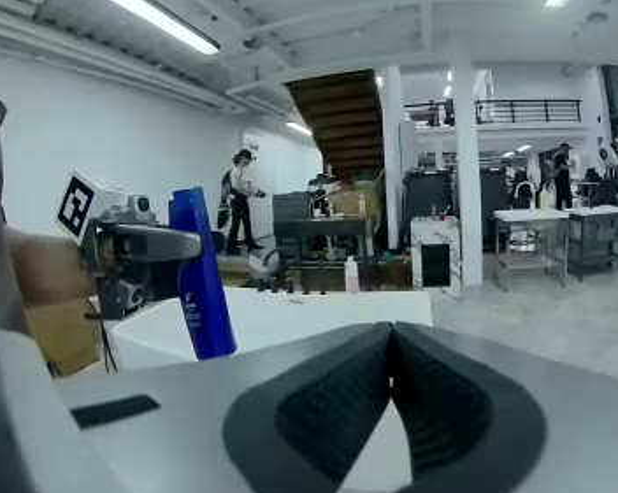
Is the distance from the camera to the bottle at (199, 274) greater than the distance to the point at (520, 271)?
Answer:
No.
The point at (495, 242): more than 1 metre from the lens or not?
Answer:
Yes.
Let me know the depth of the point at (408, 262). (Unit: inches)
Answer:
~114.2 inches.
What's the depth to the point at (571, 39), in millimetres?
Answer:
~1433 millimetres.
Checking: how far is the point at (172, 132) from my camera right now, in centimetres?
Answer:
~346.5 centimetres.
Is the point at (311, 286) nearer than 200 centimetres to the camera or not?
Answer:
No.
